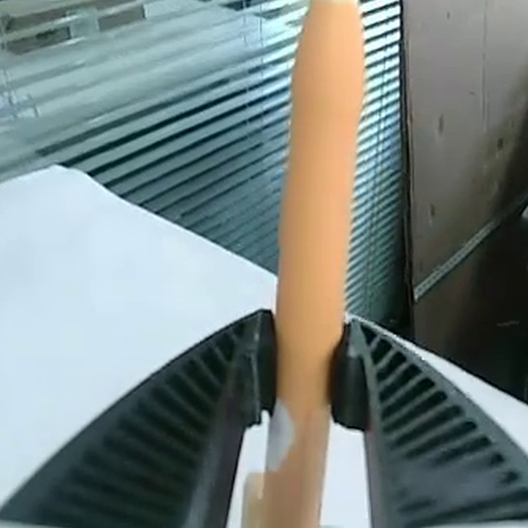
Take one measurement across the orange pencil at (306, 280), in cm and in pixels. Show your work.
Physical size ≈ 1.2 cm
Opposite edges: (280, 278), (345, 284)
Size in the image = √((345 - 280)² + (284 - 278)²) = 65 px
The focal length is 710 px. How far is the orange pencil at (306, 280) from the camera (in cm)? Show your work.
Depth = focal length · physical size / size in the image = 710 · 1.2 / 65 = 13.1 cm
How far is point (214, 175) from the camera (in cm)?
83.5
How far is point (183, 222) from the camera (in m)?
0.815
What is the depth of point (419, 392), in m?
0.116
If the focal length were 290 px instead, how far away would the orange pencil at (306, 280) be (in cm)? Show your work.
Depth = focal length · physical size / size in the image = 290 · 1.2 / 65 = 5.4 cm
